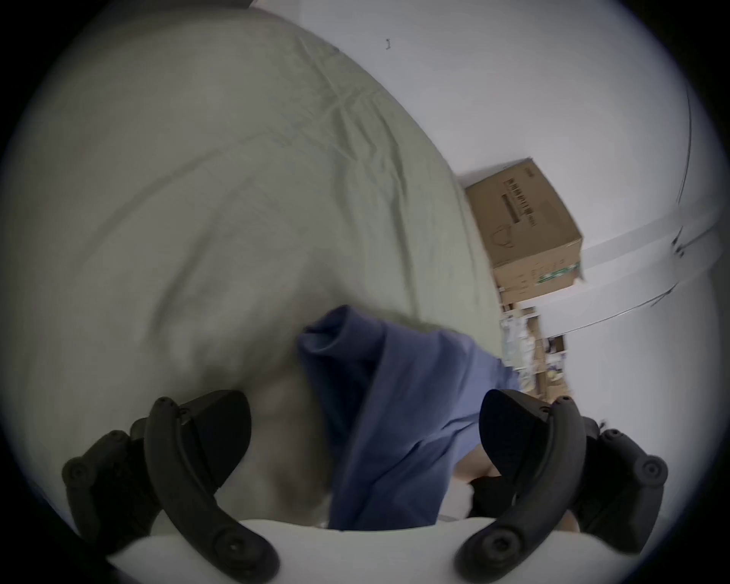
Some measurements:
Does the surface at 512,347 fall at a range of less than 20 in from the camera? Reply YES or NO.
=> NO
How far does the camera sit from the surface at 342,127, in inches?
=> 9.1
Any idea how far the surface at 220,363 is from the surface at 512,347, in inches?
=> 43.0
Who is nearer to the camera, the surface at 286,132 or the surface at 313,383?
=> surface at 313,383
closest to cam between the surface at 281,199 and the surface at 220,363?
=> surface at 220,363
